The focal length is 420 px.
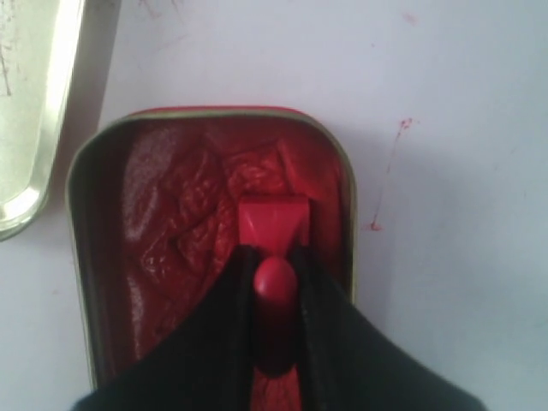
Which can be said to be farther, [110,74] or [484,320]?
[484,320]

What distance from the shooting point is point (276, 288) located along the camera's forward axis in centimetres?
10.0

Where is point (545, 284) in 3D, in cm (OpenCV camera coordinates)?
(9.0, 3.3, 14.1)

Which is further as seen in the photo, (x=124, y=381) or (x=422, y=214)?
(x=422, y=214)

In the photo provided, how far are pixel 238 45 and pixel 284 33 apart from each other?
13 mm

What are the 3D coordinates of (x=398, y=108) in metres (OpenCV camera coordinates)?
(0.037, -0.022, 0.123)

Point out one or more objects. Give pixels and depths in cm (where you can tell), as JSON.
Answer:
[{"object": "gold tin", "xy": [30, 112], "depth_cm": 11.7}, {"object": "red stamp", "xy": [272, 224], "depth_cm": 11.5}, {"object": "oblong red tin", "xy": [181, 223]}]

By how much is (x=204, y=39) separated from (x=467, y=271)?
0.354 feet

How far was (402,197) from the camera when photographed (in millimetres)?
130

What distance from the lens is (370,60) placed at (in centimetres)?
11.9

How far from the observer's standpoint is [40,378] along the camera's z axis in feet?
0.451

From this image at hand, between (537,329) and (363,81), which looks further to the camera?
(537,329)

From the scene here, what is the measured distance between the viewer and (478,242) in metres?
0.135

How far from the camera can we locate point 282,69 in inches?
4.67

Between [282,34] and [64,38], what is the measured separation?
0.191 feet

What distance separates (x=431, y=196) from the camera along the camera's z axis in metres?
0.131

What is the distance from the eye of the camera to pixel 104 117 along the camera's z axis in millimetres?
119

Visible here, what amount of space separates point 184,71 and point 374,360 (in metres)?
0.087
